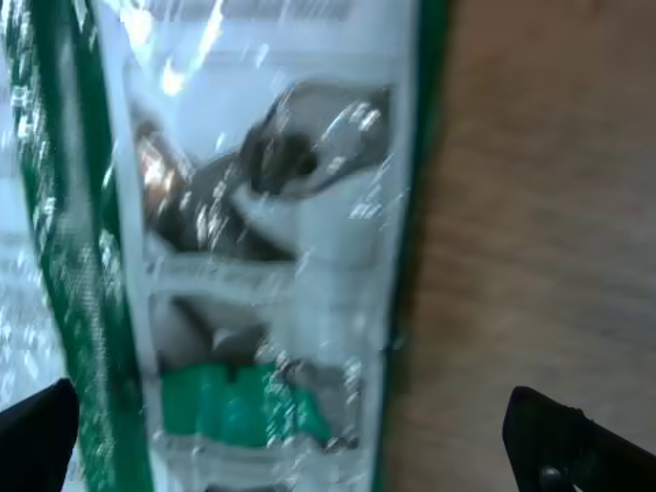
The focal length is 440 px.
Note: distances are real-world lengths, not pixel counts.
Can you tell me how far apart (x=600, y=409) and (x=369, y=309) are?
0.228ft

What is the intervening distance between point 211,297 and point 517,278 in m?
0.073

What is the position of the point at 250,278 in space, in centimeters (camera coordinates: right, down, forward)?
(-1.7, 0.7, 9.8)

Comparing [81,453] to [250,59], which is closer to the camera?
[250,59]

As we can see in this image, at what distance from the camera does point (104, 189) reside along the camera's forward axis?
0.095 m

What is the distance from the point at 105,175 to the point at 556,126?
0.324 feet

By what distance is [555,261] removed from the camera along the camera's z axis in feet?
0.355

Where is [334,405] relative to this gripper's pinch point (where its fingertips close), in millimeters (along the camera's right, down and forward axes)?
(9, 4, 13)

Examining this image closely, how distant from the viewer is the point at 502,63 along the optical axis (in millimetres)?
95

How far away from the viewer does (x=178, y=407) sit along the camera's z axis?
0.357ft

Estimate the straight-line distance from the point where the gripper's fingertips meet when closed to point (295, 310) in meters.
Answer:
0.021

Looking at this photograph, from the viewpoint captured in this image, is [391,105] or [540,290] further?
[540,290]

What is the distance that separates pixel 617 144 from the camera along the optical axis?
9.9cm

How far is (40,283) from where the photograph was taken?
10.6 centimetres

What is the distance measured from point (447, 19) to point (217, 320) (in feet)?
0.267

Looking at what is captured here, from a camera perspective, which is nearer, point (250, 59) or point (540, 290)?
point (250, 59)

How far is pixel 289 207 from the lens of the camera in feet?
0.307

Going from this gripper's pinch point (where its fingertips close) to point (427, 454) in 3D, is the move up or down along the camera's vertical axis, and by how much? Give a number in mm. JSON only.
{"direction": "down", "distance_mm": 25}

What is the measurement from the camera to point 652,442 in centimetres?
12.3

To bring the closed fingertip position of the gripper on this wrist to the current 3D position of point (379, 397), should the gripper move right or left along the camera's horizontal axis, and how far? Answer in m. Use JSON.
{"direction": "right", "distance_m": 0.021}

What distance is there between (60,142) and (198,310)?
1.93 inches

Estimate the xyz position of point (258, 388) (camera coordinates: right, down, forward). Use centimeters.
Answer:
(-1.7, 3.4, 10.6)

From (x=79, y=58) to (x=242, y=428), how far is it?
9.2 cm

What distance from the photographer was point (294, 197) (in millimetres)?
93

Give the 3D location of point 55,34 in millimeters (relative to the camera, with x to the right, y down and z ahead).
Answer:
(-57, -44, 88)
